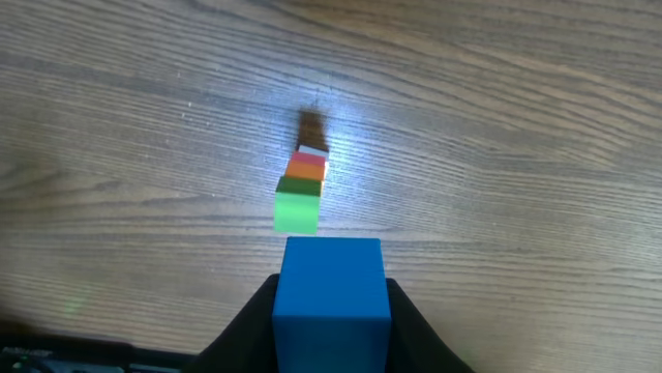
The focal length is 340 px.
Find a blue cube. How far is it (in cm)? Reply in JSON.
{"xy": [332, 310], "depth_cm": 7.4}
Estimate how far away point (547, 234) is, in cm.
32.2
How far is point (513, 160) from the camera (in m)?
0.292
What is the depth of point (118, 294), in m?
0.345
